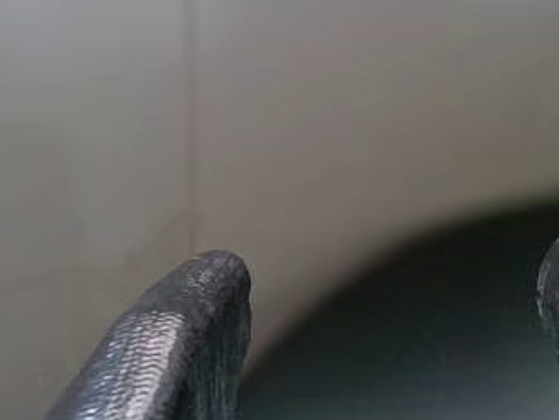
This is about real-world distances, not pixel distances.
The estimated distance from the spot at [536, 121] to the spot at [114, 349] is 0.332 m.
The camera sees the spot at [212, 107] at a depth of 0.277 m.
The spot at [34, 241] and the spot at [129, 393] are 0.231 m apart.
The spot at [68, 253] sits 0.290 m from the camera.
Of the spot at [114, 349] and the spot at [536, 121], the one in front from the camera's view is the spot at [114, 349].
The spot at [34, 241] is at a depth of 0.281 m.
